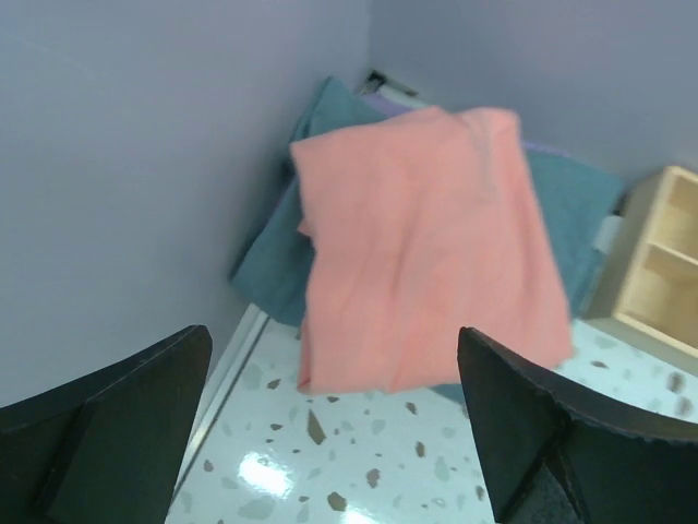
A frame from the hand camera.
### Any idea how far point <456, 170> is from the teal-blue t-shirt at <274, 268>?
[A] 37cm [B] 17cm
[B] 17cm

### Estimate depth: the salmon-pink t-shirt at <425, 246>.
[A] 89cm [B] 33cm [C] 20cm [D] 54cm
[B] 33cm

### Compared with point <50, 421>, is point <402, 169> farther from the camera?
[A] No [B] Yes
[B] Yes

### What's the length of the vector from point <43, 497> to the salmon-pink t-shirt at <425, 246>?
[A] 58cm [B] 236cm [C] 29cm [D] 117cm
[C] 29cm

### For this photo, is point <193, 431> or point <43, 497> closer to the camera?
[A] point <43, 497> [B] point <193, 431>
[A] point <43, 497>

